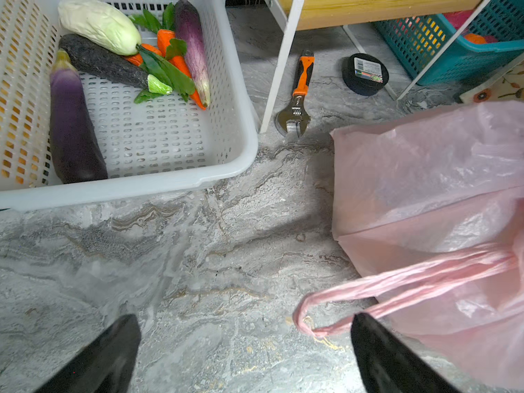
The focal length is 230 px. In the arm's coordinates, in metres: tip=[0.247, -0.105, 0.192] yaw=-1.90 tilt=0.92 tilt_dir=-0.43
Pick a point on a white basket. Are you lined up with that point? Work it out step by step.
White basket: pixel (170, 146)
Where the gripper would land, going straight down: (224, 321)
Error right in the image ~ -0.082 m
Error up in the image ~ 0.205 m
Image right, in the arm's axes = (cos(yaw), sin(yaw)) = (cos(-1.90), sin(-1.90)) = (-0.323, -0.946)
Image up, in the arm's axes = (-sin(yaw), cos(yaw)) = (0.946, -0.323)
Move = error right * image right + error up * image up = -0.082 * (-0.323, -0.946) + 0.205 * (0.946, -0.323) = (0.220, 0.011) m
Goal = tip + move = (0.247, -0.105) + (0.220, 0.011) = (0.467, -0.094) m
Distance to move = sqrt(0.220**2 + 0.011**2) = 0.220 m
Lined up (within 0.02 m)? 0.220 >= 0.02, so no
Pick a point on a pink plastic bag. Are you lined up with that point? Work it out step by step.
Pink plastic bag: pixel (469, 249)
Where the gripper would land, going straight down: (224, 321)
Error right in the image ~ 0.175 m
Error up in the image ~ 0.044 m
Image right, in the arm's axes = (cos(yaw), sin(yaw)) = (cos(-1.90), sin(-1.90)) = (-0.323, -0.946)
Image up, in the arm's axes = (-sin(yaw), cos(yaw)) = (0.946, -0.323)
Move = error right * image right + error up * image up = 0.175 * (-0.323, -0.946) + 0.044 * (0.946, -0.323) = (-0.015, -0.180) m
Goal = tip + move = (0.247, -0.105) + (-0.015, -0.180) = (0.232, -0.285) m
Distance to move = sqrt((-0.015)**2 + (-0.180)**2) = 0.181 m
Lined up (within 0.02 m)? 0.181 >= 0.02, so no
